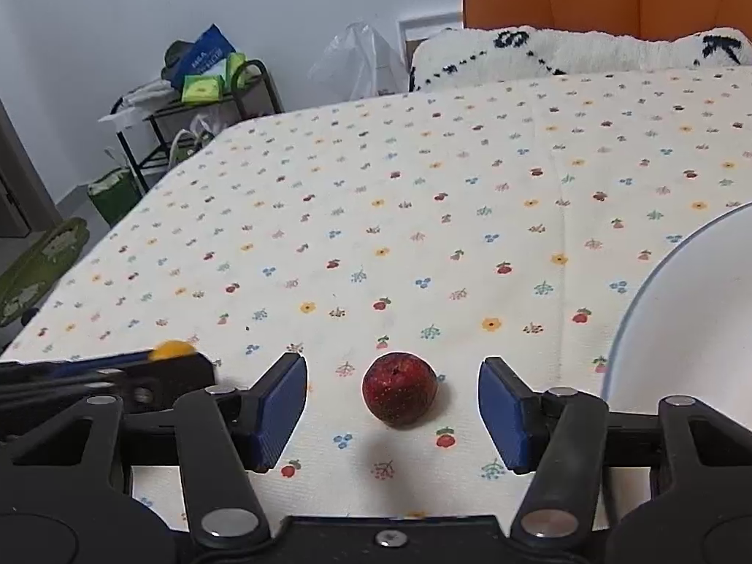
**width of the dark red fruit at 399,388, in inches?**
1.1 in

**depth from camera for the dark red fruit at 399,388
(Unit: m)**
0.180 m

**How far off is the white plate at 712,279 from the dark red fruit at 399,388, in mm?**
114 mm

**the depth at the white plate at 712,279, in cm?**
16.2 cm

